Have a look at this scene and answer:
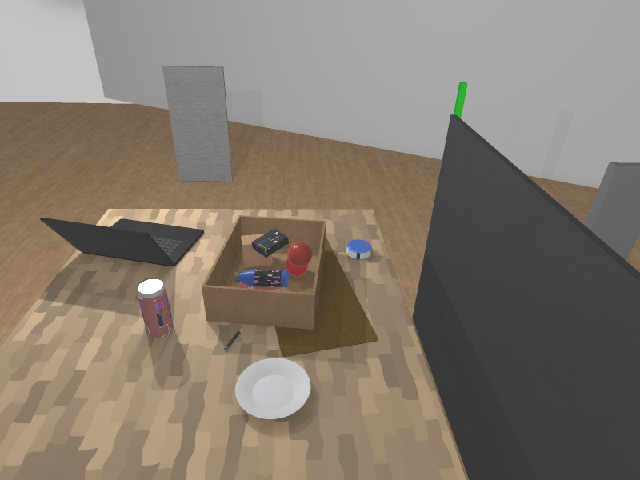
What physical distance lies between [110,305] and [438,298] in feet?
3.985

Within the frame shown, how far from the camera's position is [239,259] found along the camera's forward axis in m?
1.450

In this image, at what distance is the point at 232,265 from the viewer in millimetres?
1405

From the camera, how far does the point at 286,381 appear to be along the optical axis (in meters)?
1.025

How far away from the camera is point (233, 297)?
1143 millimetres

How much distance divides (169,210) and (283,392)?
1.032 m

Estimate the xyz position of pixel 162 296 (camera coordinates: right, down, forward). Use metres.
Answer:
(-0.397, 0.142, 1.079)

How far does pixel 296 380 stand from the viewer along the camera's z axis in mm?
1021

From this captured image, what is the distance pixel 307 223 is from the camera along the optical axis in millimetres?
1459

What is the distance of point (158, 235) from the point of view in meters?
1.552

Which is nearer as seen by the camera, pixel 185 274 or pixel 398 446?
pixel 398 446

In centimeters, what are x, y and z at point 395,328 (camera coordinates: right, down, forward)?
(21.0, 24.6, 119.6)

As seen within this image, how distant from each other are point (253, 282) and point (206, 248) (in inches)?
15.86

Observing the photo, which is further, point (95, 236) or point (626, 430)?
point (95, 236)

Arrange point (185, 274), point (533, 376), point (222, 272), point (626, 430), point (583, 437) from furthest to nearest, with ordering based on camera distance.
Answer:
1. point (185, 274)
2. point (222, 272)
3. point (533, 376)
4. point (583, 437)
5. point (626, 430)

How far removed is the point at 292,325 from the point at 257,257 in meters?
0.310

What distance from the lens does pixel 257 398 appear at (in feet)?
3.215
